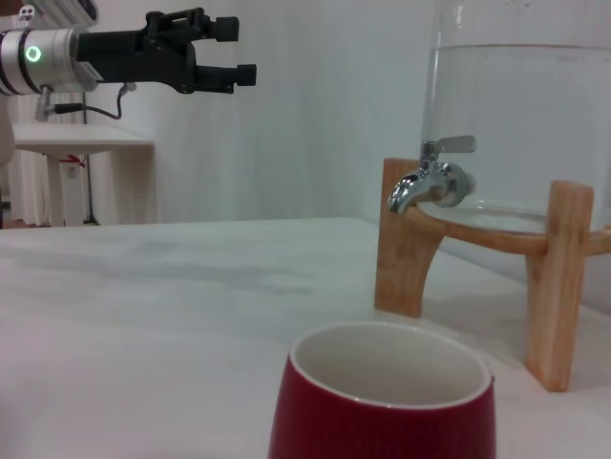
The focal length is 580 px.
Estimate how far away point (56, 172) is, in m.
2.39
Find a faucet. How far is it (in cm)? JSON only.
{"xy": [430, 179], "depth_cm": 42.5}
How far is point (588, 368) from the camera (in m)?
0.45
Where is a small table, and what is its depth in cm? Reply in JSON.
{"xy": [77, 138], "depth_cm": 226.3}
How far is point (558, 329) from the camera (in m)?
0.40
